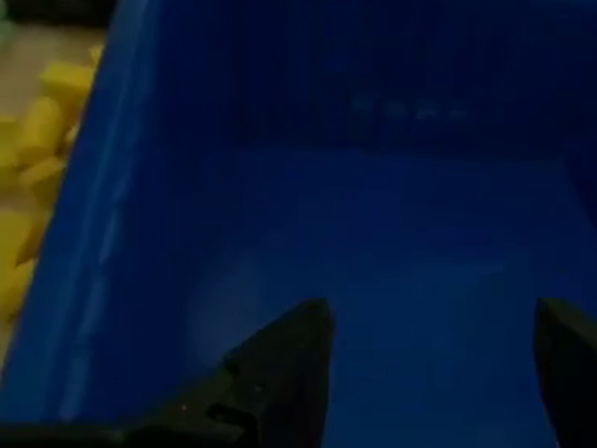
What's the difference between how far the point at <218, 64> is and how far the point at <77, 393> is from the camera? Give it in cm.
25.2
So which is further, the point at <332, 203> or the point at <53, 401>?
point at <332, 203>
Please tell me the depth of the point at <48, 378> as seen from the camera. Give it in cm.
19.4
